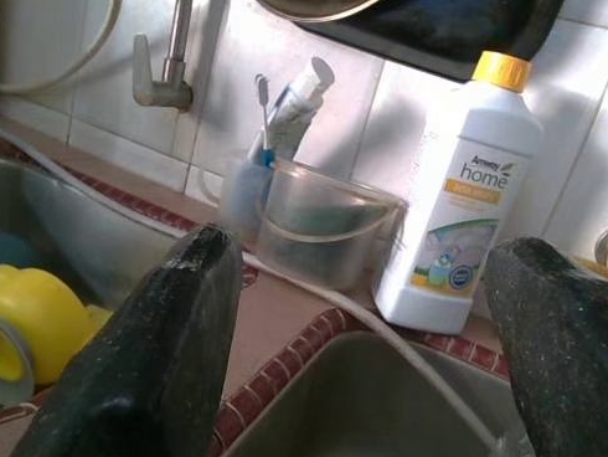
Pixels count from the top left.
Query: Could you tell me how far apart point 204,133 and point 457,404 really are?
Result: Estimated: 38.7 centimeters.
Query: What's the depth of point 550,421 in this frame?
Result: I'd estimate 7.4 centimeters.
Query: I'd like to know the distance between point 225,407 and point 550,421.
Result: Roughly 21.7 centimeters in a straight line.
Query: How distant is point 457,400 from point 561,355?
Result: About 35.6 centimeters, straight-line.
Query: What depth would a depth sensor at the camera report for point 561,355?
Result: Somewhere near 7.1 centimeters.
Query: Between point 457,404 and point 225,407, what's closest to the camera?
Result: Point 225,407 is closest.
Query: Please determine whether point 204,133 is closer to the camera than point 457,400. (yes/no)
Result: no
